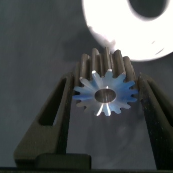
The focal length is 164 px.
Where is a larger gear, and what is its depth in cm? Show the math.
Position in the image: (106, 94)
Edges: (75, 78), (136, 85)
Apparent size = sqrt((136 - 75)**2 + (85 - 78)**2) = 61 px
Actual size ~ 4.3 cm
Depth = focal length * actual size / apparent size = 164 * 4.3 / 61 = 11.6 cm
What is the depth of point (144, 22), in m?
0.189
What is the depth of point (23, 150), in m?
0.066
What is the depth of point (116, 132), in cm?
22.7
